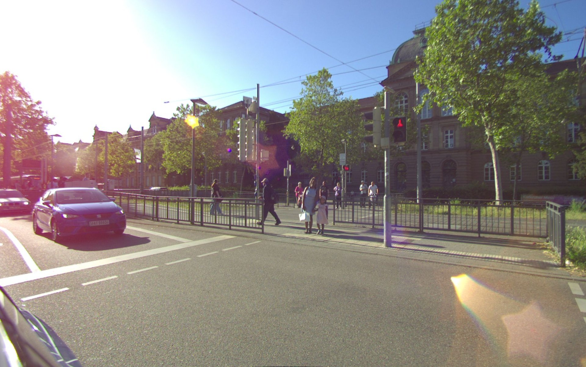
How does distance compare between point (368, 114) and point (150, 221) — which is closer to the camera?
point (368, 114)

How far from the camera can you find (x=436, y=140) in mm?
45567

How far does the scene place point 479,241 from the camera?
24.9ft

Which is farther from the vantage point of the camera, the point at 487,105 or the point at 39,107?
the point at 39,107

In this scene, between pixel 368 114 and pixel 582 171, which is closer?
pixel 368 114

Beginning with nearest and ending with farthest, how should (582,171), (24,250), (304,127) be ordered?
(24,250), (304,127), (582,171)

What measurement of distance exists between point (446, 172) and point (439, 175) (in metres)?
1.27

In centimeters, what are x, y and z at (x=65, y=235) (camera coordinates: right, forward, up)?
(-591, 807, -136)

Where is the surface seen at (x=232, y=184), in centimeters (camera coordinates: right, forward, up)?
(-1066, 5776, -43)

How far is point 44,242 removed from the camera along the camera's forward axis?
852cm

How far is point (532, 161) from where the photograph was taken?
137 feet

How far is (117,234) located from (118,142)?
123 feet

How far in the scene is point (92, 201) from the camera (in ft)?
35.0

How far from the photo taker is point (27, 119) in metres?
31.7

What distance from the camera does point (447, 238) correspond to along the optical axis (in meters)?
7.88

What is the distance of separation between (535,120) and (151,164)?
7560cm

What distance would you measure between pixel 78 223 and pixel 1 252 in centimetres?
162

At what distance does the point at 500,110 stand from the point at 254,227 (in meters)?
14.0

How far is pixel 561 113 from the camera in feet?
73.6

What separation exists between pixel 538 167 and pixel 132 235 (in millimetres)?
50565

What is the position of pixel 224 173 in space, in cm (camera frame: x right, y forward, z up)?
(-1238, 5914, 173)

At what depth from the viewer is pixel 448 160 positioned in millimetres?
44446

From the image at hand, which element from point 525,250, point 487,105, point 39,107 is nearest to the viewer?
point 525,250
